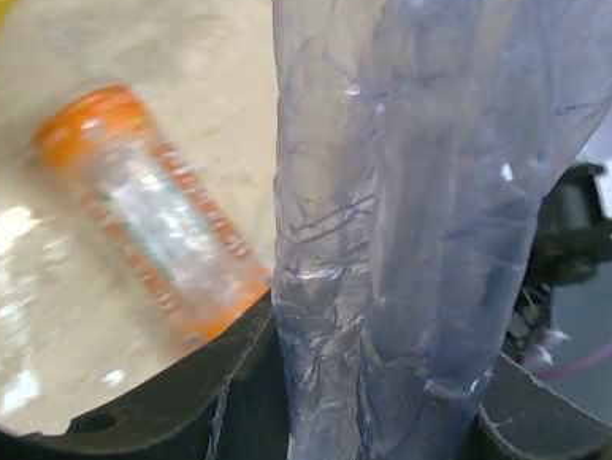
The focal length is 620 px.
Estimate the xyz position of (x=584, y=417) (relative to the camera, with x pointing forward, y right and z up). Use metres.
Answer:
(0.074, 0.035, -0.024)

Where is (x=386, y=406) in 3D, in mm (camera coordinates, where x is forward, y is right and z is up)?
(94, 12, -27)

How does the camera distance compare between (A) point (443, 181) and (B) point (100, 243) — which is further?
(B) point (100, 243)

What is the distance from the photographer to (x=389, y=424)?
0.095 meters

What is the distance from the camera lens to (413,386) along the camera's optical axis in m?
0.090

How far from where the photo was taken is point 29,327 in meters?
0.365

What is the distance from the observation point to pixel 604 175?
0.449 m

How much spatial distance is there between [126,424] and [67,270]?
330mm

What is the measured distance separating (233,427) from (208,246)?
287 mm

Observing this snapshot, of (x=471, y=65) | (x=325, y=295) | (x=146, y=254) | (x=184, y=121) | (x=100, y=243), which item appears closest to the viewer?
(x=471, y=65)

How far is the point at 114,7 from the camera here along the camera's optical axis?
45.9 cm

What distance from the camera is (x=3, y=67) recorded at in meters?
0.404

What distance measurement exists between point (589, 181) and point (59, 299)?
1.226 ft

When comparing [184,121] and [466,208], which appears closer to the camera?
[466,208]

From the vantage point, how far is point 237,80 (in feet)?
1.632

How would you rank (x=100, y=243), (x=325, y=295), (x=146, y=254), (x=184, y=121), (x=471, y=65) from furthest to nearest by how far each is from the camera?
(x=184, y=121)
(x=100, y=243)
(x=146, y=254)
(x=325, y=295)
(x=471, y=65)

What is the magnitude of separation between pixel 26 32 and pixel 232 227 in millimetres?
187

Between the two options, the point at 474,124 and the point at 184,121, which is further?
the point at 184,121

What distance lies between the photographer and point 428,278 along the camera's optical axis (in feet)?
0.270

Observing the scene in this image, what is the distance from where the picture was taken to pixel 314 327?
104mm

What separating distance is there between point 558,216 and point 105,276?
325 mm

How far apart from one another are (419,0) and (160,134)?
13.03 inches

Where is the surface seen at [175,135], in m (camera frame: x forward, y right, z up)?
(0.451, -0.091, 0.067)
